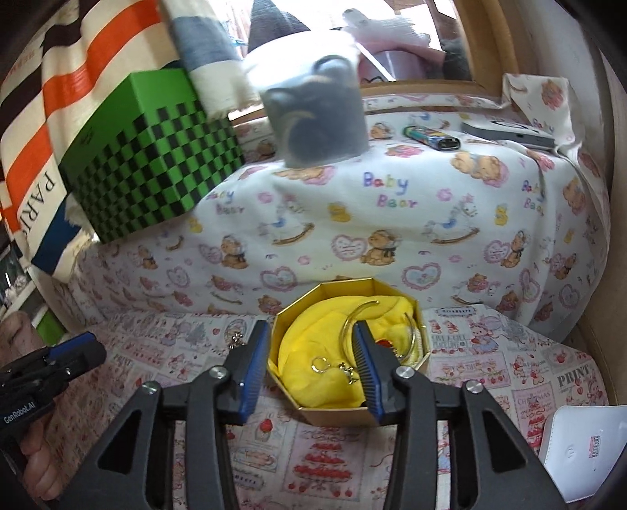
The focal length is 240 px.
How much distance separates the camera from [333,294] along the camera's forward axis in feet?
0.717

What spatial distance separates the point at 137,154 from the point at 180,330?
8.47 inches

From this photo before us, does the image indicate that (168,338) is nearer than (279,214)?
No

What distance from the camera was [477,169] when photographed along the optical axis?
127mm

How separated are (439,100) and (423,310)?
225 mm

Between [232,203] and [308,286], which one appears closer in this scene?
[232,203]

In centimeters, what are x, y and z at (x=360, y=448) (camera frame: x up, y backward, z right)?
(-12.4, -12.5, 3.3)

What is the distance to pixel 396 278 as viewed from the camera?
203 millimetres

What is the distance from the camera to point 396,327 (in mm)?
164

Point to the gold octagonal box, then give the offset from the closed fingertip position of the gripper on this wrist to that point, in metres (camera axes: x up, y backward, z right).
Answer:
[333, 418], offset (-0.061, -0.001, 0.013)

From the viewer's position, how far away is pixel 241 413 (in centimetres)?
6.2

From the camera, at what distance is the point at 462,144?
0.138m

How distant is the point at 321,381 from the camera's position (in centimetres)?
12.4

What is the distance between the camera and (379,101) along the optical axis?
0.666 ft

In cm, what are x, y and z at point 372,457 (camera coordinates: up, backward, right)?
(-12.7, -11.7, 4.0)

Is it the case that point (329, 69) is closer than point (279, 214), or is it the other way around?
point (329, 69)

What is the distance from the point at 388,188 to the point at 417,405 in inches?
5.12

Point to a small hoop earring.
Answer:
(319, 363)

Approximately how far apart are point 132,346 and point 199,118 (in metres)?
0.300
